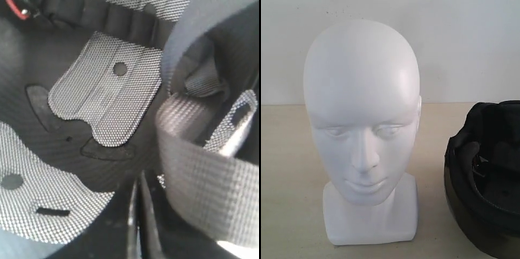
1. camera to the helmet located at (105, 97) distance pls
21.0 cm
2. From the camera's viewpoint, is the point at (126, 211) closer in than the point at (95, 87)? (yes/no)
Yes
3. What's the depth to the point at (105, 82)?
21.2 cm
